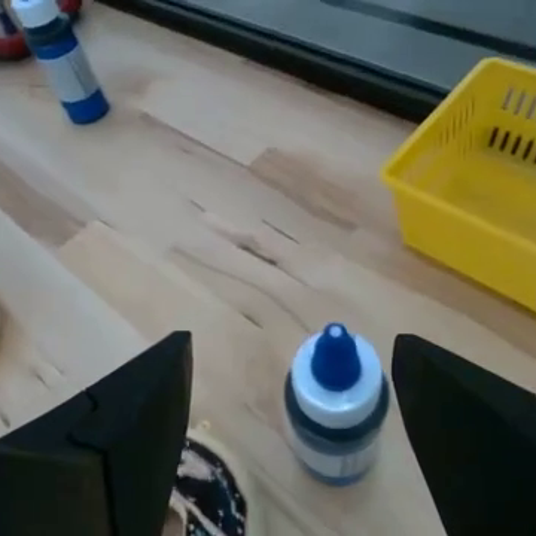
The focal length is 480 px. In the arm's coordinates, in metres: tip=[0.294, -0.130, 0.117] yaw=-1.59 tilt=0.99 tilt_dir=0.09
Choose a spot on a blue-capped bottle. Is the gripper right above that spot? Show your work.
Blue-capped bottle: at (335, 402)
Where the gripper would land: (310, 430)
Gap right in the picture ≈ 0.008 m
Gap up in the picture ≈ 0.003 m
Picture right, in the arm's axes = (cos(yaw), sin(yaw)) = (cos(-1.59), sin(-1.59)) = (-0.019, -1.000)
Picture up, in the arm's axes = (-sin(yaw), cos(yaw)) = (1.000, -0.019)
Move = gap right × picture right + gap up × picture up = 0.008 × (-0.019, -1.000) + 0.003 × (1.000, -0.019) = (0.003, -0.008) m
Target = tip + move = (0.294, -0.130) + (0.003, -0.008) = (0.297, -0.138) m
Distance to move = √(0.003² + (-0.008)²) = 0.009 m
Lined up (within 0.02 m)? 0.009 < 0.02, so yes
